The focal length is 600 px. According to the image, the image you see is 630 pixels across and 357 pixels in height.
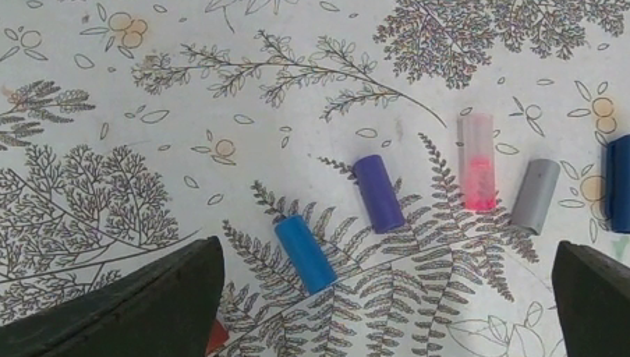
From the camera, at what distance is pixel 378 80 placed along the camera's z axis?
10.12 inches

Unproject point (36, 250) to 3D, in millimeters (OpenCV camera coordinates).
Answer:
(-108, 28, 250)

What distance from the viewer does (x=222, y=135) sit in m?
0.26

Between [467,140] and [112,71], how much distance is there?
0.496 feet

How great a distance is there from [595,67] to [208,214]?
17.9 cm

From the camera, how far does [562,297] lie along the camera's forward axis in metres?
0.14

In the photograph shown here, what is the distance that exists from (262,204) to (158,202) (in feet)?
0.14

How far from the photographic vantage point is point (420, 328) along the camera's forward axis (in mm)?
235

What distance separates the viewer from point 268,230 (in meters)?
0.25

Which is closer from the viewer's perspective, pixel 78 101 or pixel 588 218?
pixel 588 218

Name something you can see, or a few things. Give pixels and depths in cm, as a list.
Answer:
- floral tabletop [385,10]: 26.3 cm

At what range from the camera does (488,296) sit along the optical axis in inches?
9.29

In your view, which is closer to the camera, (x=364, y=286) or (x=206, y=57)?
(x=364, y=286)

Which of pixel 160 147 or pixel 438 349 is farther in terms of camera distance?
pixel 160 147

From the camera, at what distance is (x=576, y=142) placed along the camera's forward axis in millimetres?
247

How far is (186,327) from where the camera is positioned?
0.13 metres

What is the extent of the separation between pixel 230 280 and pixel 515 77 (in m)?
0.15

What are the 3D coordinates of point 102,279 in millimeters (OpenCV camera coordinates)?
(-82, 40, 246)
